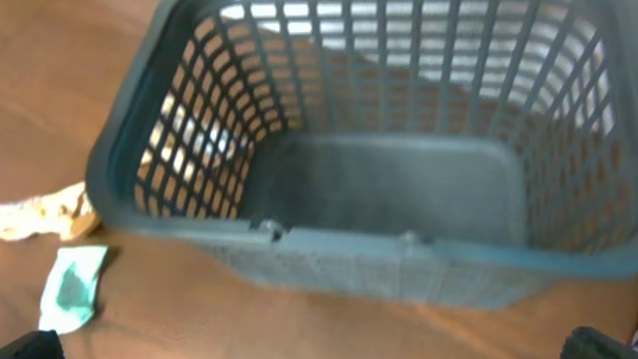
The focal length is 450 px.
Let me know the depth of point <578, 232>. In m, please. 0.392 meters.
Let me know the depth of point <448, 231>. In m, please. 0.557 meters.
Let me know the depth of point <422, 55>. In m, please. 0.525 meters.
